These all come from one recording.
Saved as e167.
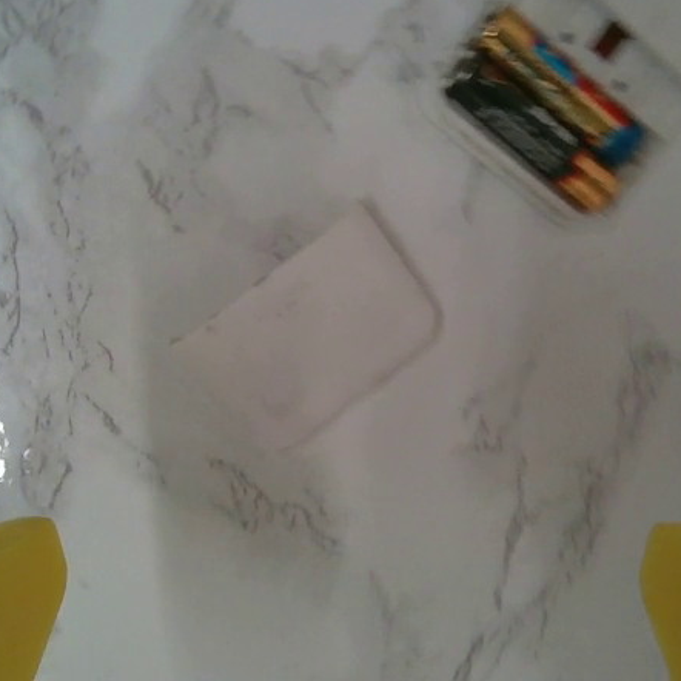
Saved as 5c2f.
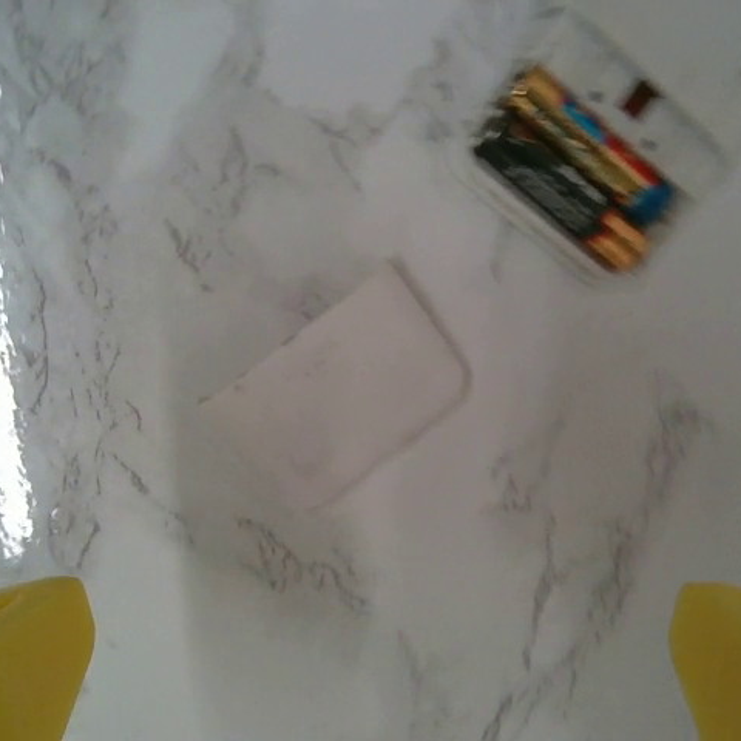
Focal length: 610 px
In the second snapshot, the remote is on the right.
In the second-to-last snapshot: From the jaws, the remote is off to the right as seen in the photo.
